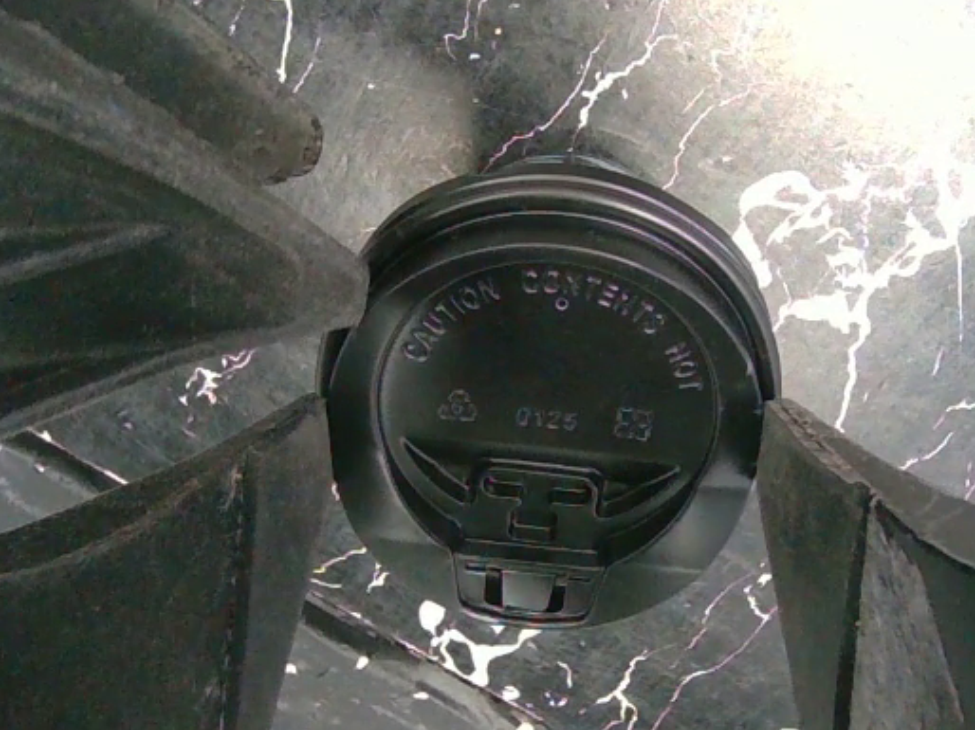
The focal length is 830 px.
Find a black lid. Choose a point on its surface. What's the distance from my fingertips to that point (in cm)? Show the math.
Where the fingertips would meet: at (542, 415), depth ≈ 14.9 cm
Black lid: at (552, 383), depth ≈ 14.1 cm
Ahead = object depth − fingertip depth = 14.1 − 14.9 = -0.8 cm
Right of the fingertips ≈ 0.2 cm
Down from the fingertips ≈ -0.6 cm
Straight-line distance = √(ahead² + right² + down²) = √((-0.8)² + 0.2² + (-0.6)²) = 1.0 cm
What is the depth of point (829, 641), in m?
0.10
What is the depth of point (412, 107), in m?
0.23
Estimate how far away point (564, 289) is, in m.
0.13
